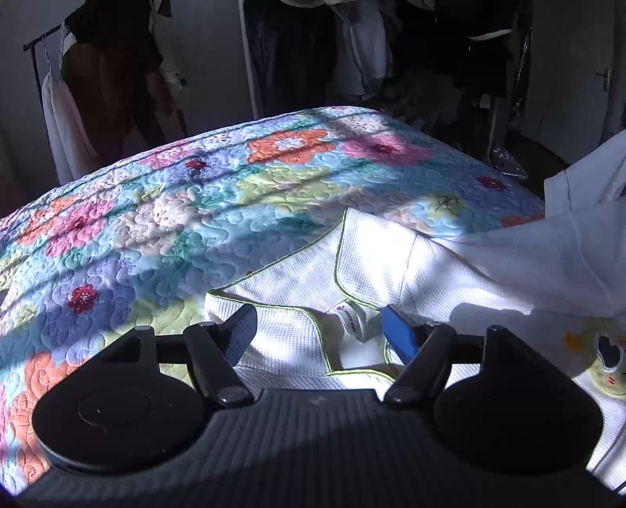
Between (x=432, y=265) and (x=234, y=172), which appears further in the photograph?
(x=234, y=172)

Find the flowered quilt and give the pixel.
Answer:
[196,203]

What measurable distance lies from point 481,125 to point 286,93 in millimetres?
1271

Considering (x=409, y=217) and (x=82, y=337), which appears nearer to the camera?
(x=82, y=337)

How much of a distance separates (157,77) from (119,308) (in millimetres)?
798

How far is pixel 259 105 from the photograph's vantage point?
37.77 inches

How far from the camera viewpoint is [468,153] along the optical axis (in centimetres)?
151.8

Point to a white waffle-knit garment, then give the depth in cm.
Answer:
(375,265), 25.5 cm

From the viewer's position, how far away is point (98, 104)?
65.9cm

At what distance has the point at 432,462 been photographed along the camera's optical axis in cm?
4.0

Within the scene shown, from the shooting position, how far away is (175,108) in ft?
2.726

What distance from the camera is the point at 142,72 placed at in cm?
67.1

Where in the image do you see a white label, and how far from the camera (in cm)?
(350, 319), 22.3 cm

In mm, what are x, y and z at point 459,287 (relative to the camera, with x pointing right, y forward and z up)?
(120, 225, -38)

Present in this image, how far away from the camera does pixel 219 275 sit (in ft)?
0.933

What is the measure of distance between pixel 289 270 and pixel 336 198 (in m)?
0.133

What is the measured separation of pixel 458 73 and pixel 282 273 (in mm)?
1375

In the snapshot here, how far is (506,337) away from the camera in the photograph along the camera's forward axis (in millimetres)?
76

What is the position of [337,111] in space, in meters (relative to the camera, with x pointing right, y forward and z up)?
(0.050, 0.686, 0.330)

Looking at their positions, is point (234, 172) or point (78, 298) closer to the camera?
point (78, 298)
